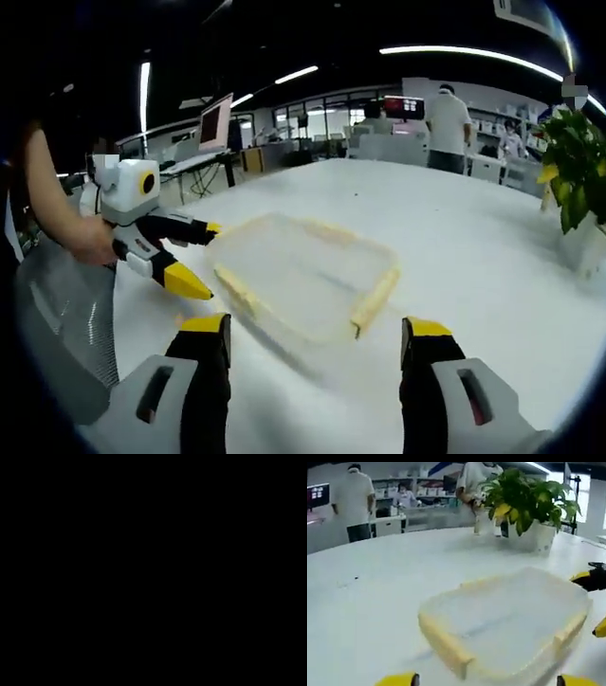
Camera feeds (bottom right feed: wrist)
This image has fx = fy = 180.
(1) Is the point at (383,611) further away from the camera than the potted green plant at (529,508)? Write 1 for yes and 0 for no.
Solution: 0
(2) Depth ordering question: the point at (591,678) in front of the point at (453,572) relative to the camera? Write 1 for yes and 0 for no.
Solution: 1
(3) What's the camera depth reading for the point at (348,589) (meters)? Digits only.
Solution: 0.343
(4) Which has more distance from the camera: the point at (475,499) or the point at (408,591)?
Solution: point at (475,499)
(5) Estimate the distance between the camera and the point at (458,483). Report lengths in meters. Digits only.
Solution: 1.400
